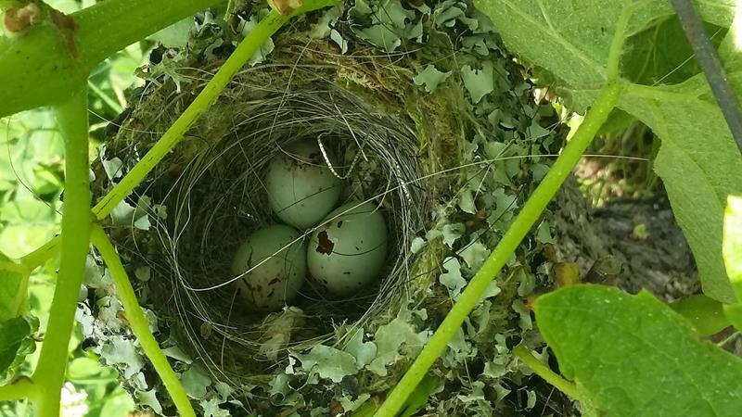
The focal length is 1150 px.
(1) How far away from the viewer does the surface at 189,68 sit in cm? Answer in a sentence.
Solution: The depth is 19.4 cm.
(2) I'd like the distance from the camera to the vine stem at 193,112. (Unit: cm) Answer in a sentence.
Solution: It's 17.5 cm away.
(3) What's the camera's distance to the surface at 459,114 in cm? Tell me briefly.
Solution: Looks like 18.8 cm.
